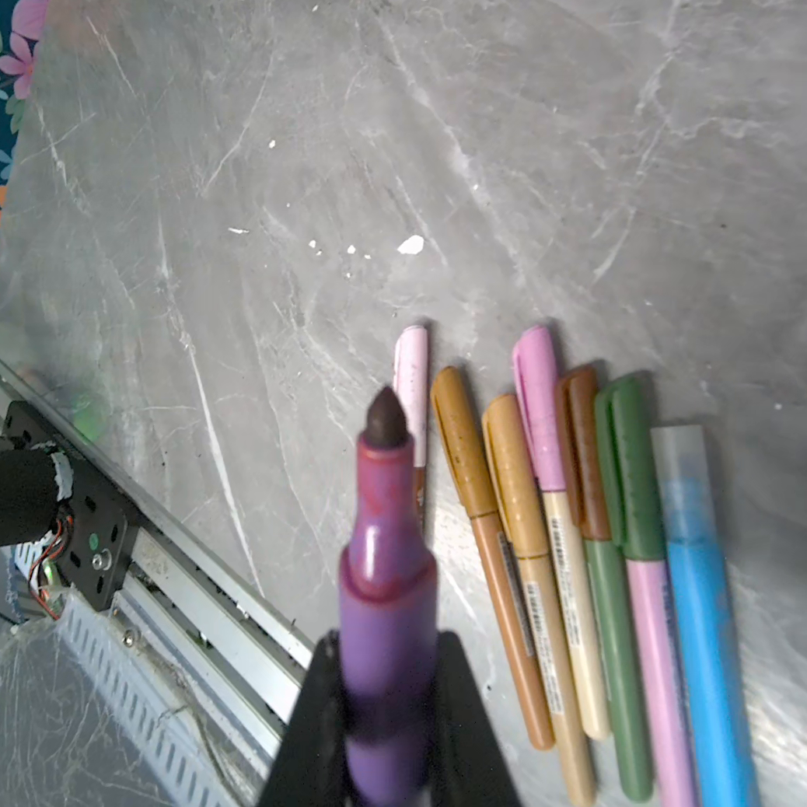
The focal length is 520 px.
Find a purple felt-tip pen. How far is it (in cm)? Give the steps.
Pixel: (386, 571)
Opposite edges: (340, 617), (435, 616)
Size in the image = √((435 - 340)² + (617 - 616)²) = 95 px
Physical size ≈ 1.3 cm
Depth = focal length · physical size / size in the image = 520 · 1.3 / 95 = 7.1 cm
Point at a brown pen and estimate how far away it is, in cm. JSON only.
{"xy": [448, 393], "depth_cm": 22.0}
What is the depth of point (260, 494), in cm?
29.1
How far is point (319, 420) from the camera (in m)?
0.272
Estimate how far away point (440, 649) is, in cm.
8.0
